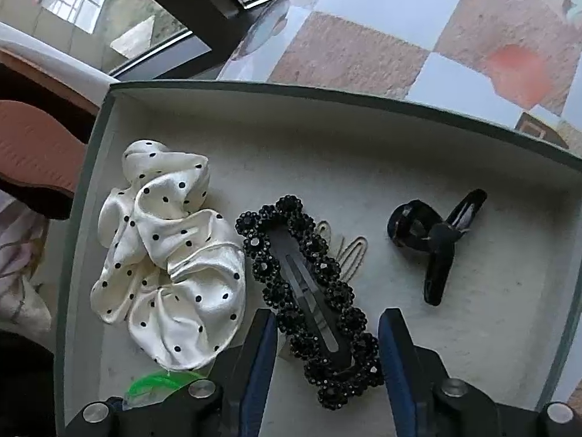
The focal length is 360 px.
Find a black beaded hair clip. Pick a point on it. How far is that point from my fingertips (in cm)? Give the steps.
Where the fingertips would meet: at (328, 329), depth ≈ 12.9 cm
Black beaded hair clip: at (291, 259), depth ≈ 13.7 cm
Forward = object depth − fingertip depth = 13.7 − 12.9 = 0.8 cm
Right of the fingertips ≈ -1.4 cm
Down from the fingertips ≈ -2.5 cm
Total distance = √(forward² + right² + down²) = √(0.8² + (-1.4)² + (-2.5)²) = 3.0 cm
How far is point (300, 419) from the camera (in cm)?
14.1
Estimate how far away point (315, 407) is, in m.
0.140
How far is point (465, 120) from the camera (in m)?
0.103
